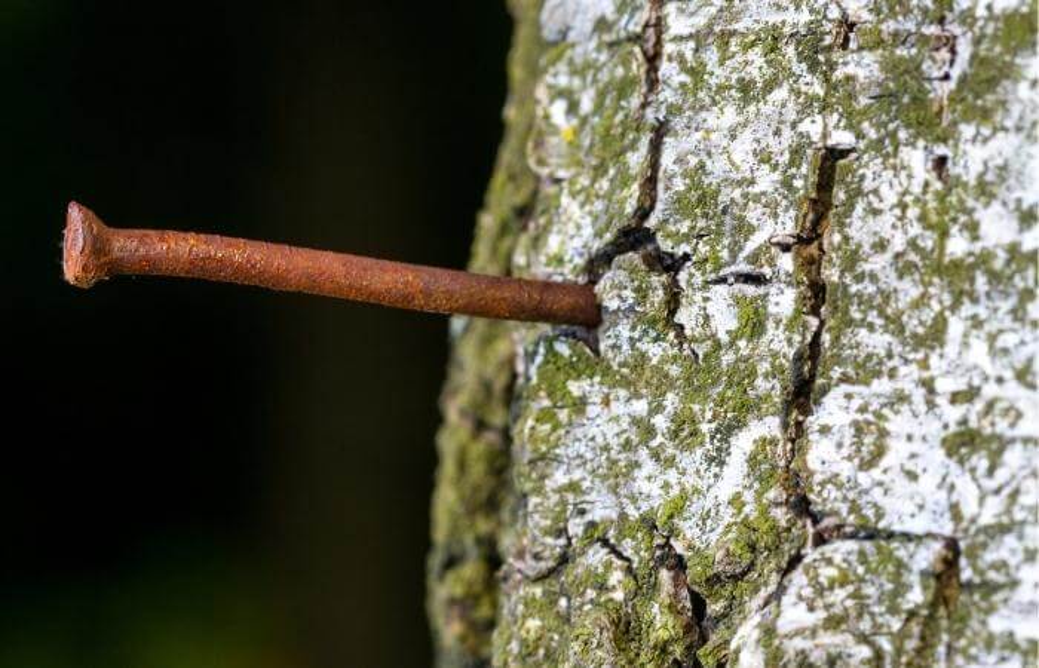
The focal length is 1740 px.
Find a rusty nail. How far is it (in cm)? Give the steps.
Pixel: (316, 273)
Opposite edges: (67, 242), (597, 309)
Size in the image = √((597 − 67)² + (309 − 242)²) = 534 px
Physical size ≈ 5.2 cm
Depth = focal length × physical size / size in the image = 1740 × 5.2 / 534 = 16.9 cm
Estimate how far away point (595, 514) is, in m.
0.18
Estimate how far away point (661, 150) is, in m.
0.18
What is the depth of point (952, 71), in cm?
15.9
